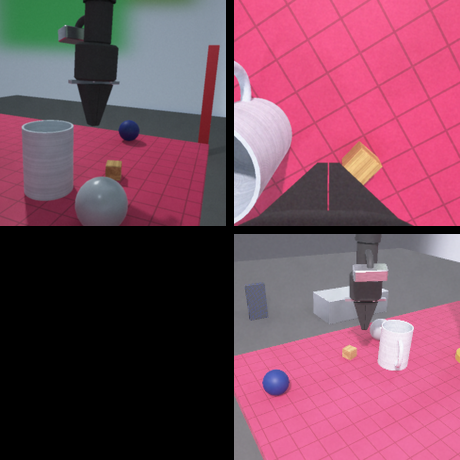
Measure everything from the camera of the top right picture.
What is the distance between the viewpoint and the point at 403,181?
26.1 centimetres

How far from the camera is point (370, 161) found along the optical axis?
22.5 cm

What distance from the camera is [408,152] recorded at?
0.837 ft

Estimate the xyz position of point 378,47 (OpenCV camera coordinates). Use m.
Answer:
(0.031, -0.065, 0.235)

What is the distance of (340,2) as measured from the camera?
22.6 cm

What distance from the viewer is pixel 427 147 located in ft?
0.837

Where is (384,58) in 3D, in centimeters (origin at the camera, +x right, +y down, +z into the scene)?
(3.7, -5.5, 23.7)

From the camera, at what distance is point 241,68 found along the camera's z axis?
0.618ft

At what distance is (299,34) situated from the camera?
229 mm

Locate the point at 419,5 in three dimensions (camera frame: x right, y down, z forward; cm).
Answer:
(6.8, -10.3, 23.0)

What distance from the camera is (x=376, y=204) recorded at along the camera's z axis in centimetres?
9.5

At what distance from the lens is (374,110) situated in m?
0.246
